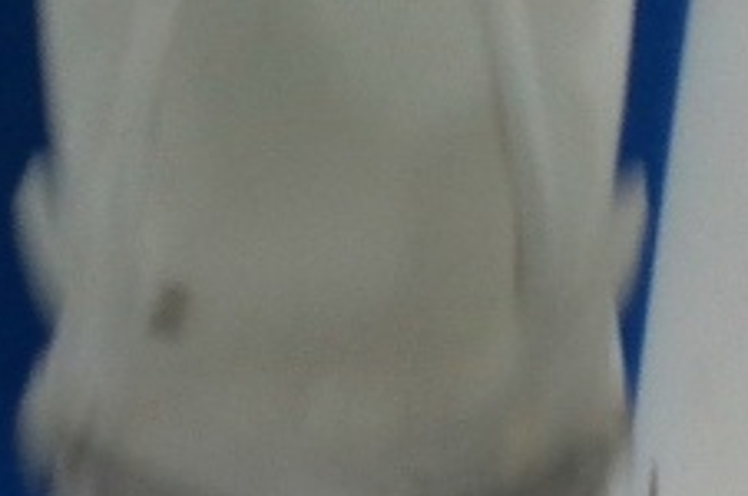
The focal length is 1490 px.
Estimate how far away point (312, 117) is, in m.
0.134
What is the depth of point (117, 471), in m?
0.141
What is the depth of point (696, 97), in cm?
13.5
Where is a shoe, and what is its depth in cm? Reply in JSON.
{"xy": [329, 206], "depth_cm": 13.6}
